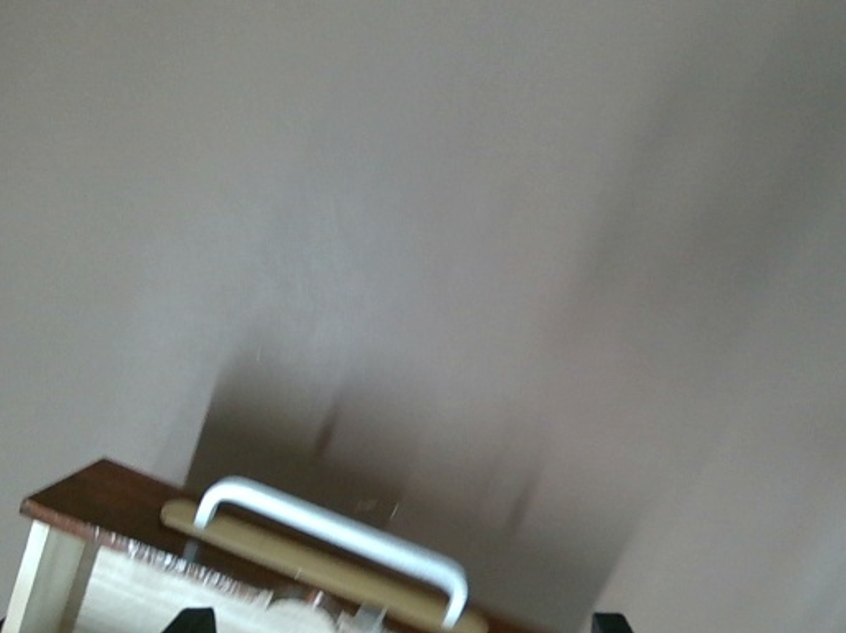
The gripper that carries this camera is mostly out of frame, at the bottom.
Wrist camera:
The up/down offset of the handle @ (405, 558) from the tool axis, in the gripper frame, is 5.7 cm down.
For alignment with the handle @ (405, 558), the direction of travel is left.
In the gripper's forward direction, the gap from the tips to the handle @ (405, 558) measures 20.1 cm.
